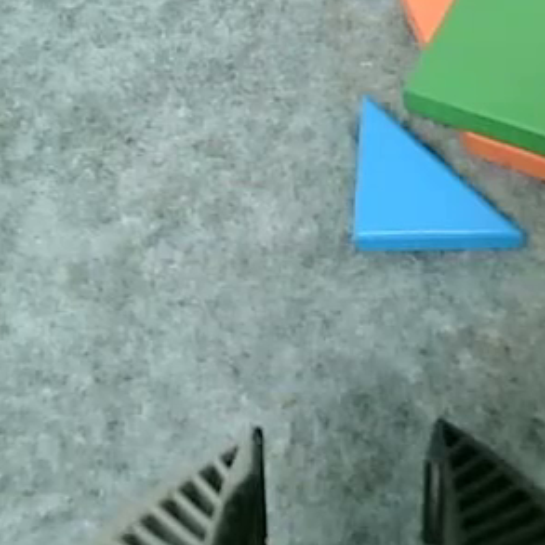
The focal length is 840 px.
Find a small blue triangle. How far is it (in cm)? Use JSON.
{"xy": [415, 207], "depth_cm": 16.1}
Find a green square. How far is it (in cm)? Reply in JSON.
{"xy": [514, 67], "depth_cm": 16.2}
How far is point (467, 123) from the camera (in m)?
0.16
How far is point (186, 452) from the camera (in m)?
0.15
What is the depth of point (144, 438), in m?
0.15
